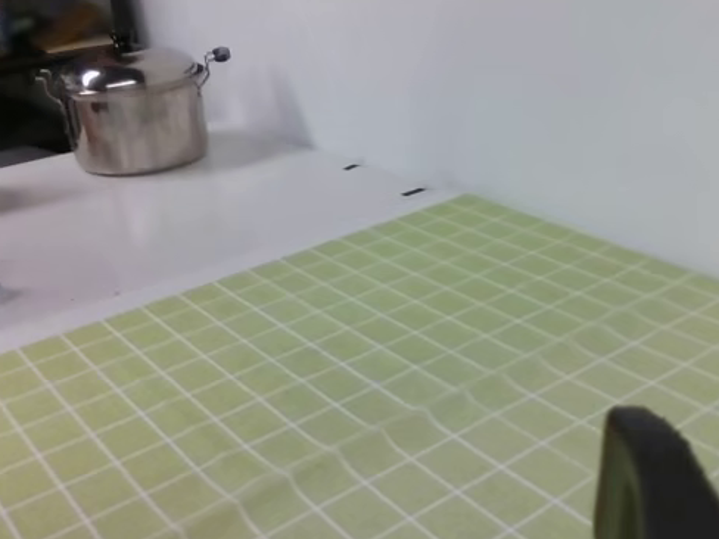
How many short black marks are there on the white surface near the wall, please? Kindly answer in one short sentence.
There are two short black marks.

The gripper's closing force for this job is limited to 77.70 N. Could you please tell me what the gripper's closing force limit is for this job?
77.70 N

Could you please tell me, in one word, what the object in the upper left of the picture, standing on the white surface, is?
Pot

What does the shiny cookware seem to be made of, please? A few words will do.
Shiny metal, likely stainless steel

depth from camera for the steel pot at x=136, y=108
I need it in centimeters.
128.3

